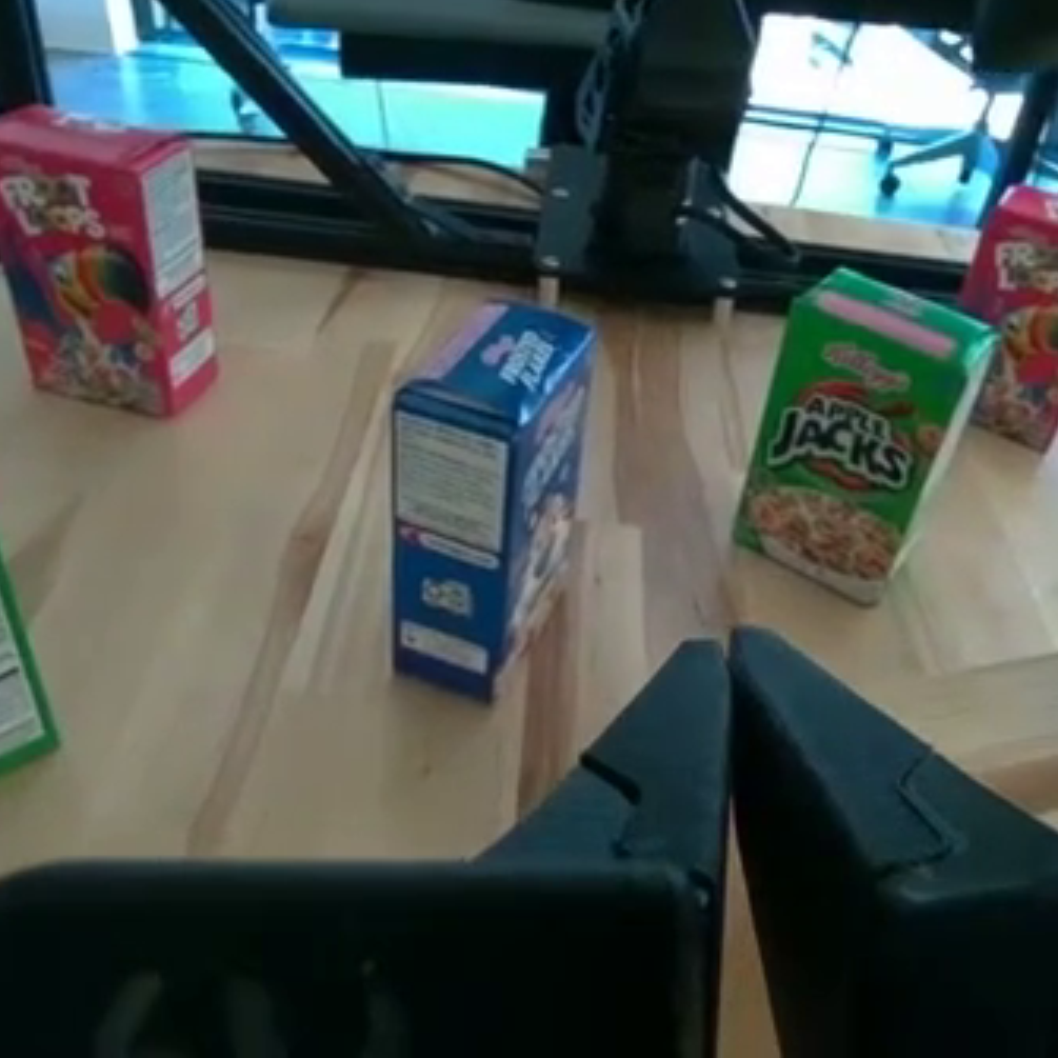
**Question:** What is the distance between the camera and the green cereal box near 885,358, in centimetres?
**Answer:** 38.4 centimetres.

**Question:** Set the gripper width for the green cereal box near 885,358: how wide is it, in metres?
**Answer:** 0.074 metres.

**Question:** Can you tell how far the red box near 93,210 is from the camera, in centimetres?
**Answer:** 41.8 centimetres.

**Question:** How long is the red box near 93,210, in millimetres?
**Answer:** 124 millimetres.

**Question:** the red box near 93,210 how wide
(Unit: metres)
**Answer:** 0.082 metres.

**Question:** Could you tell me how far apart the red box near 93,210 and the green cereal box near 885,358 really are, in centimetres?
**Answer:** 32.5 centimetres.

